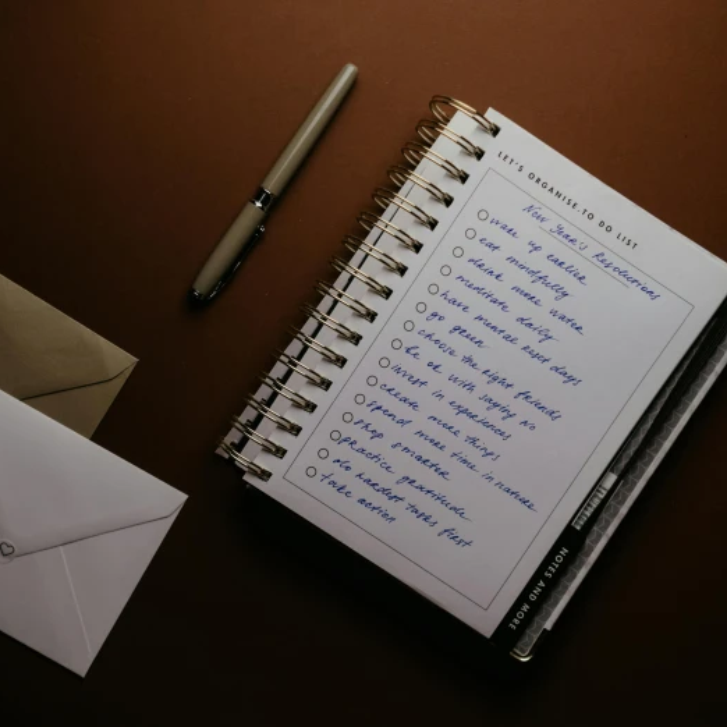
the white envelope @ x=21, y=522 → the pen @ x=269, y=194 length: 20 cm
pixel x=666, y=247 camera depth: 47 cm
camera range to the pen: 49 cm
